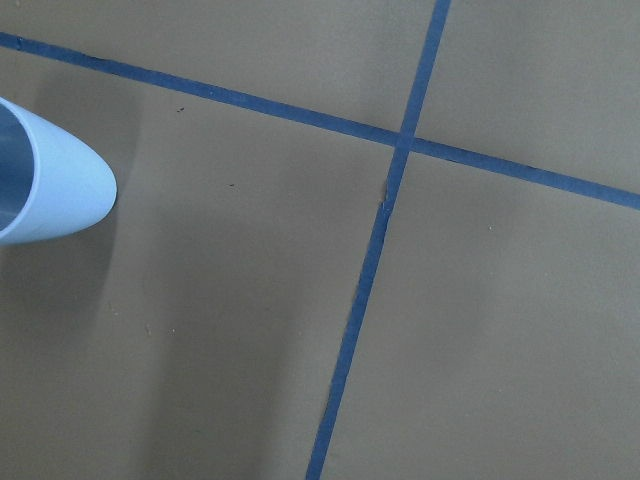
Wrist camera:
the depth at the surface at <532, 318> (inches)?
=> 12.5 inches, roughly.
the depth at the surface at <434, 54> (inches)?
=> 12.6 inches, roughly.
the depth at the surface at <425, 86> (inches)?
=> 12.6 inches, roughly.
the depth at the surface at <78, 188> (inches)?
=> 10.6 inches, roughly.
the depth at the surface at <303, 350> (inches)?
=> 12.8 inches, roughly.
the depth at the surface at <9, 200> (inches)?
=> 12.0 inches, roughly.
